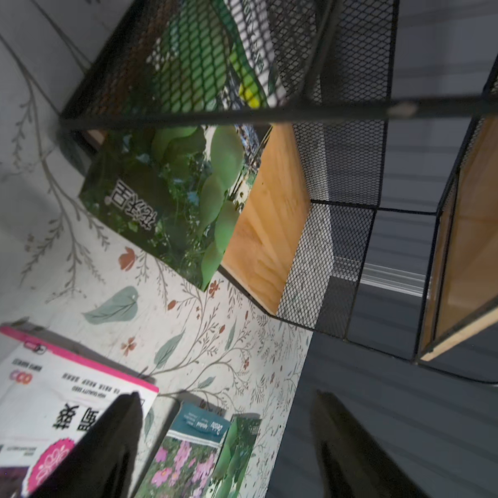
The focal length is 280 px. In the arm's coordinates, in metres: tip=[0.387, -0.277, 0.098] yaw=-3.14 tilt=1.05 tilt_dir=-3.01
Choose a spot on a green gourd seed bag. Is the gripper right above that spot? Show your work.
Green gourd seed bag: pixel (170, 203)
Where the gripper would land: (77, 330)
Offset right in the picture ≈ 0.046 m
Offset up in the picture ≈ 0.051 m
Picture right, in the arm's axes = (cos(yaw), sin(yaw)) = (cos(-3.14), sin(-3.14)) = (-1.000, -0.002)
Picture up, in the arm's axes = (-sin(yaw), cos(yaw)) = (0.002, -1.000)
Move = offset right × picture right + offset up × picture up = 0.046 × (-1.000, -0.002) + 0.051 × (0.002, -1.000) = (-0.046, -0.051) m
Target = tip + move = (0.387, -0.277) + (-0.046, -0.051) = (0.341, -0.328) m
Distance to move = √((-0.046)² + (-0.051)²) = 0.069 m
Lined up (within 0.02 m)? 0.069 ≥ 0.02, so no
